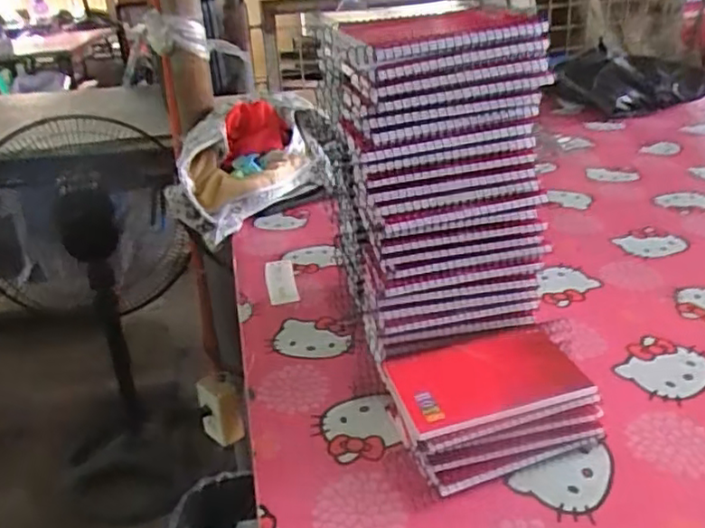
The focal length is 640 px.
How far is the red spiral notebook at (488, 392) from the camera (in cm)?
47.1
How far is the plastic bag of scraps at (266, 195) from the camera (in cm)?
97.0
